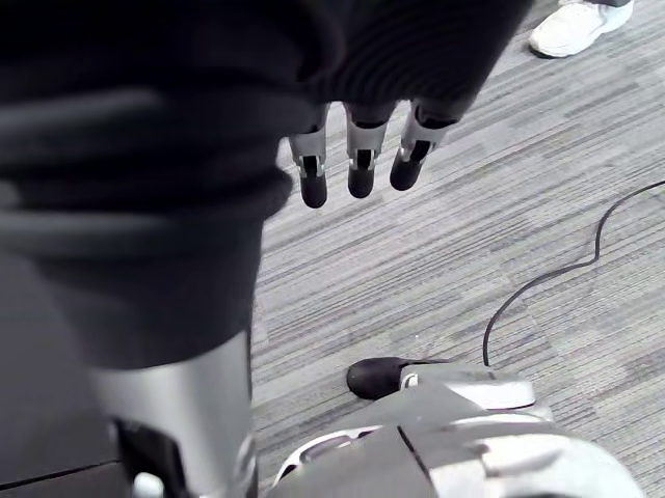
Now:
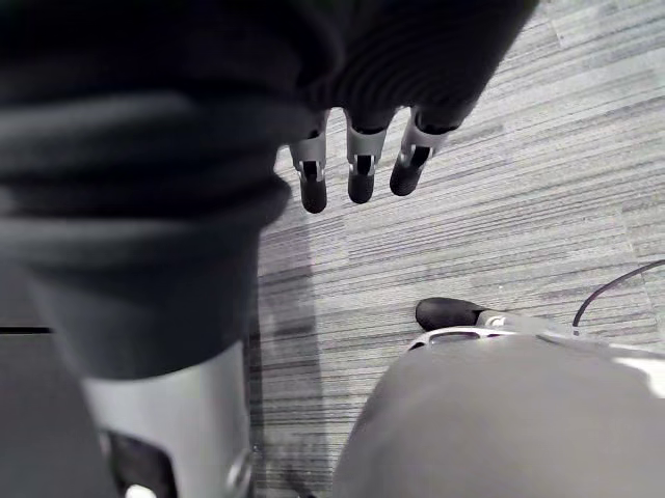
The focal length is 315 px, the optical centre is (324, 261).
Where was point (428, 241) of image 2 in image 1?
[344, 305]
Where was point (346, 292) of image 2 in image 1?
[271, 377]
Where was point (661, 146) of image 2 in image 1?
[503, 198]
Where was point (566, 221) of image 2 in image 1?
[452, 267]
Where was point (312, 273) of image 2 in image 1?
hidden
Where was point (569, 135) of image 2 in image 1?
[434, 199]
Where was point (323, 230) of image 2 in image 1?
hidden
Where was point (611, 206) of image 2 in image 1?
[481, 250]
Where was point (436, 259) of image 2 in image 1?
[355, 322]
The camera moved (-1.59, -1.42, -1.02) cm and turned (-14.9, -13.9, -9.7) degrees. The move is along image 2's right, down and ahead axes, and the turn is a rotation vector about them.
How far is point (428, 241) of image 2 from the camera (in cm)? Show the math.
Same point in image 1: (344, 305)
Lens distortion: small
With the camera's turn undone = (344, 305) rotated by (14.9, 13.9, 9.7) degrees = (422, 232)
Parallax in y = 232 − 241 = -9 px, too small to triangulate
Estimated depth ≈ 62.4 cm
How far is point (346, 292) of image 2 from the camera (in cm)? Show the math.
Same point in image 1: (271, 377)
Lens distortion: small
With the camera's turn undone = (271, 377) rotated by (14.9, 13.9, 9.7) degrees = (338, 286)
Parallax in x = 338 − 346 = -8 px, too small to triangulate
Estimated depth ≈ 67.6 cm
